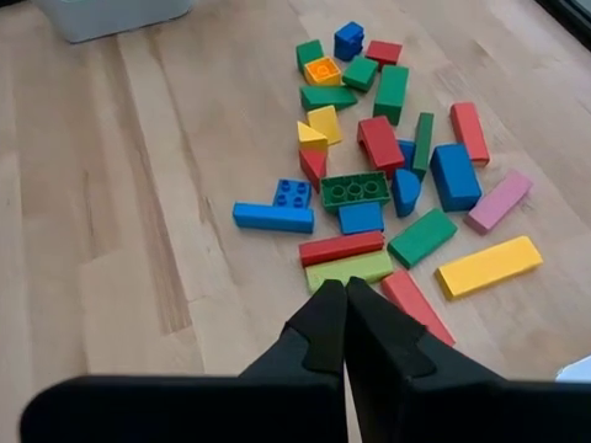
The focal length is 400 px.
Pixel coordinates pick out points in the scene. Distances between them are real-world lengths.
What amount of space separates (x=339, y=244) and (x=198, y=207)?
154 mm

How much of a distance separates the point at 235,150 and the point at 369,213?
0.169 meters

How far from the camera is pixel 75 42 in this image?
542 mm

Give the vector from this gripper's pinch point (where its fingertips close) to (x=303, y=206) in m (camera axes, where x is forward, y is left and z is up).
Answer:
(0.271, 0.006, 0.034)

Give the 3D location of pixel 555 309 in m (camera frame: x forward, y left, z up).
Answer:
(0.335, -0.226, -0.076)

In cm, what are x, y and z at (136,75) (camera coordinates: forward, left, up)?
(50.9, 20.2, 18.5)

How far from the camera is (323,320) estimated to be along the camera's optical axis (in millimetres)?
77

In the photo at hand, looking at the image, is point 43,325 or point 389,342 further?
point 43,325

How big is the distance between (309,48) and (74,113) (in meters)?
0.295

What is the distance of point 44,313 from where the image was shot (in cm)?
37.1

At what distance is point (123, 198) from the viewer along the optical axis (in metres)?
0.423

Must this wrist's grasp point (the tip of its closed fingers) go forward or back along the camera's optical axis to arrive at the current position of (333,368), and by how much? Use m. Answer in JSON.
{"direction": "back", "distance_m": 0.049}

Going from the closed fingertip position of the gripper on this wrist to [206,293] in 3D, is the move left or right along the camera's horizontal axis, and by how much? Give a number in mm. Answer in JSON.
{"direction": "left", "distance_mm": 96}

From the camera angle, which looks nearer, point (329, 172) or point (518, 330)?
point (518, 330)

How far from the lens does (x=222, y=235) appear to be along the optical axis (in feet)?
1.292

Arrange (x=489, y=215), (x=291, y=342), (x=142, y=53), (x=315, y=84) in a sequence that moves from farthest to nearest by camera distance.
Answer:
(x=142, y=53) > (x=315, y=84) > (x=489, y=215) > (x=291, y=342)

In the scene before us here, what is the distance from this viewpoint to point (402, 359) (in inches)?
2.45

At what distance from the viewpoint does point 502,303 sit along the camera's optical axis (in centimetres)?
34.1

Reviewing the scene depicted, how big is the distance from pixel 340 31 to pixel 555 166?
28.5 centimetres

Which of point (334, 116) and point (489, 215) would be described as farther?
point (334, 116)

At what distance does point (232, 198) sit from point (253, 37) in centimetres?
24.9

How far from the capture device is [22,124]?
1.591ft

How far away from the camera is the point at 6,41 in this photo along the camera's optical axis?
0.562 meters

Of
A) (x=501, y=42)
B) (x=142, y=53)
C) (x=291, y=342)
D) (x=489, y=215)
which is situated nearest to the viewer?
(x=291, y=342)

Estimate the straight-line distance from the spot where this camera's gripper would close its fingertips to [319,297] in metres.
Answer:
0.021

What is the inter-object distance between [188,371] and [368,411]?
29.3cm

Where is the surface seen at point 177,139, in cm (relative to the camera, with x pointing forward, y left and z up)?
(45.5, 13.3, 9.3)
